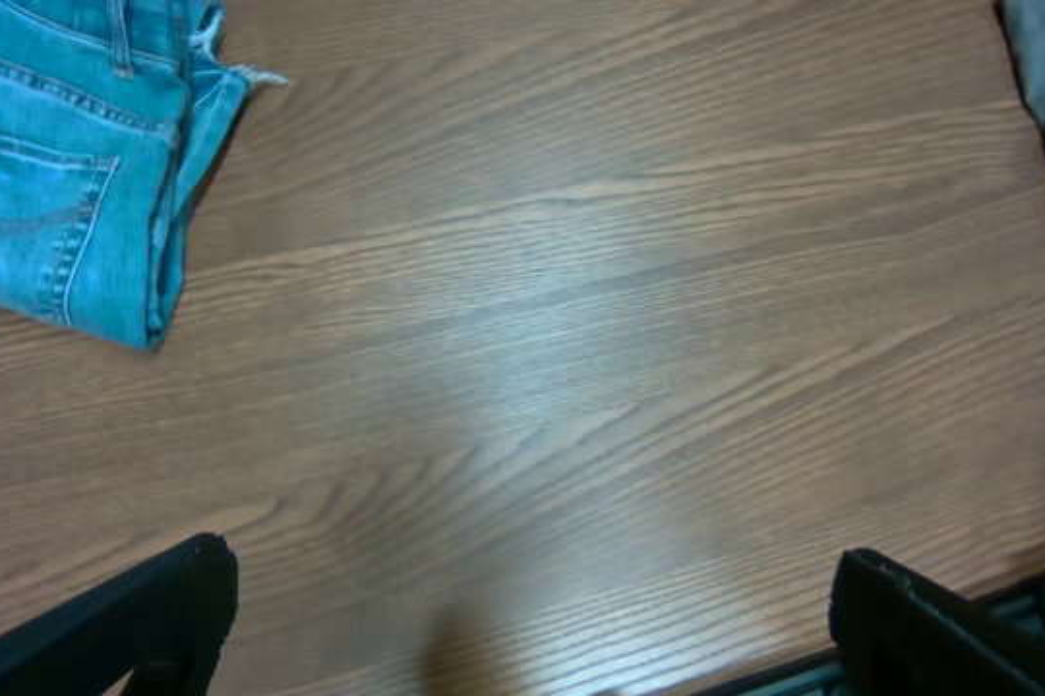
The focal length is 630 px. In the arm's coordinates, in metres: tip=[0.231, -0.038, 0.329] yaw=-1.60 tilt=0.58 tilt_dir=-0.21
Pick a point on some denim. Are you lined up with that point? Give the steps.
Denim: at (82, 97)
Spot straight below the gripper: (474, 454)
Gap right in the picture ≈ -0.244 m
Gap up in the picture ≈ 0.214 m
Picture right, in the arm's axes = (cos(yaw), sin(yaw)) = (cos(-1.60), sin(-1.60)) = (-0.029, -1.000)
Picture up, in the arm's axes = (-sin(yaw), cos(yaw)) = (1.000, -0.029)
Move = gap right · picture right + gap up · picture up = -0.244 · (-0.029, -1.000) + 0.214 · (1.000, -0.029) = (0.221, 0.238) m
New position = tip + move = (0.231, -0.038) + (0.221, 0.238) = (0.452, 0.200) m
Length of the move = √(0.221² + 0.238²) = 0.325 m
Lined up (within 0.02 m)? 0.325 ≥ 0.02, so no
